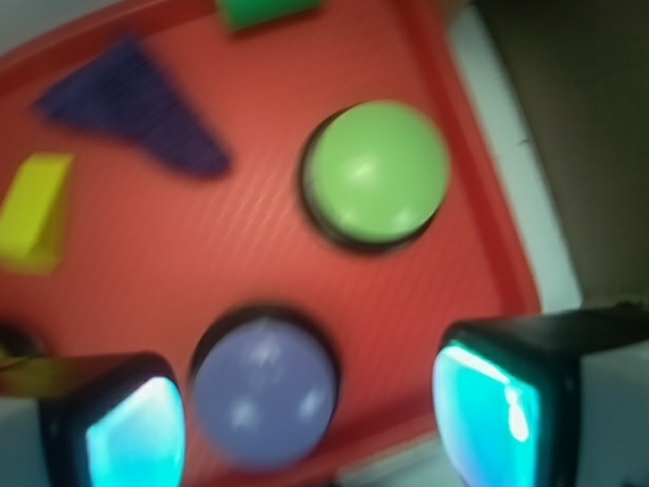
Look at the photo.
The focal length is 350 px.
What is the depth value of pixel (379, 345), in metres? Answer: 0.208
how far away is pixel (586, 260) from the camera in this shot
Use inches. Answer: 8.6
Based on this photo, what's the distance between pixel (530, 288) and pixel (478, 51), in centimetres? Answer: 16.0
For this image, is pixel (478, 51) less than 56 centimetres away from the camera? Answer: yes
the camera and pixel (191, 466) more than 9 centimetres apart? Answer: yes
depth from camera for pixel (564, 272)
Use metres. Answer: 0.229
